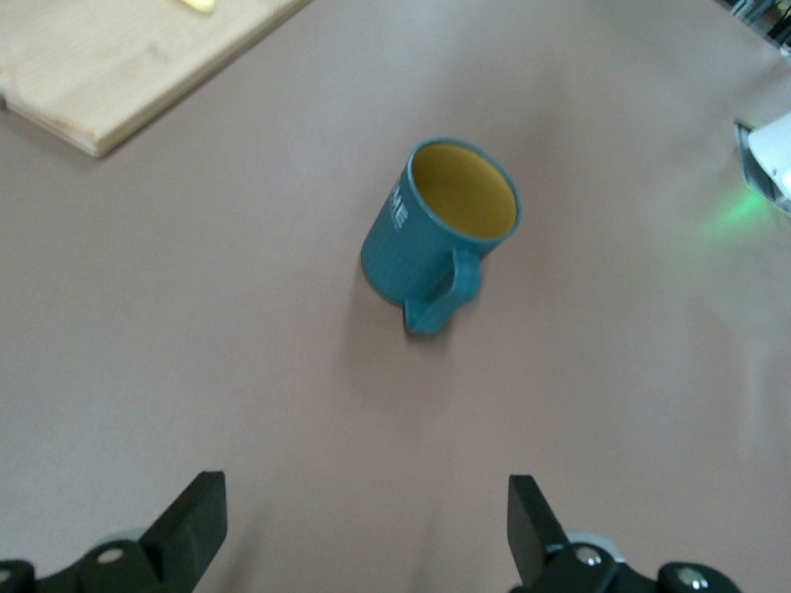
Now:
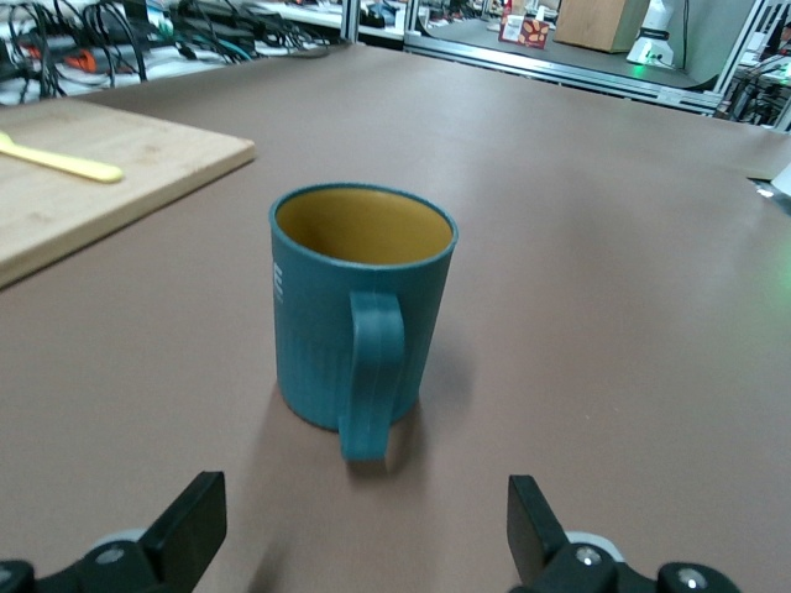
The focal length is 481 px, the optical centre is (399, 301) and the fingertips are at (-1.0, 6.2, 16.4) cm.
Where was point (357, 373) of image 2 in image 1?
[448, 298]
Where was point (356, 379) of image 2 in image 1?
[443, 298]
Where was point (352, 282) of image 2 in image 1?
[456, 243]
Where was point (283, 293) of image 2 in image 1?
[402, 228]
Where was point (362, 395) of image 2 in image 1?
[441, 304]
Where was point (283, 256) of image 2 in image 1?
[414, 210]
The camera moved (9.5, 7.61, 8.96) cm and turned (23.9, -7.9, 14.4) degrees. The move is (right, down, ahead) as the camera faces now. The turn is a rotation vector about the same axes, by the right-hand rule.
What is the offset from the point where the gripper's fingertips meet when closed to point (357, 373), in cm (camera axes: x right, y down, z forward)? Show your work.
Same point in image 1: (448, 298)
Lens distortion: small
Corrected for the turn = (448, 298) rotated by (-23.9, 7.9, -14.4) degrees = (549, 488)
Parallax in x = 549 - 357 = 192 px
Pixels from centre = 549 - 399 = 150 px
Depth = (focal length · move right - pixels from centre · move ahead) / parallax = (481 · 9.5 - 150 · 8.96) / 192 = (4569.5 - 1344) / 192 = 3225.5 / 192 = 16.8 cm
Right of the camera = (x - centre x) · depth / focal length = (357 - 399) · 16.8 / 481 = -1.5 cm
Down from the camera = (y - centre y) · depth / focal length = (373 - 301) · 16.8 / 481 = 2.5 cm
From the fingertips = (right, down, depth) - fingertips = (-1.5, 2.5, 16.8) - (-1.0, 6.2, 16.4) = (-0.5, -3.7, 0.4) cm
Is that point where the fingertips would close? no
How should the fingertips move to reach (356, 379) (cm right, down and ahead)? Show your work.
Same point in image 1: (443, 298)
Lens distortion: small
Corrected for the turn = (443, 298) rotated by (-23.9, 7.9, -14.4) degrees = (543, 489)
Parallax in x = 543 - 356 = 187 px
Pixels from centre = 543 - 399 = 144 px
Depth = (focal length · move right - pixels from centre · move ahead) / parallax = (481 · 9.5 - 144 · 8.96) / 187 = (4569.5 - 1290.24) / 187 = 3279.26 / 187 = 17.5 cm
Right of the camera = (x - centre x) · depth / focal length = (356 - 399) · 17.5 / 481 = -1.6 cm
Down from the camera = (y - centre y) · depth / focal length = (379 - 301) · 17.5 / 481 = 2.8 cm
From the fingertips = (right, down, depth) - fingertips = (-1.6, 2.8, 17.5) - (-1.0, 6.2, 16.4) = (-0.6, -3.4, 1.1) cm
Is that point where the fingertips would close? no
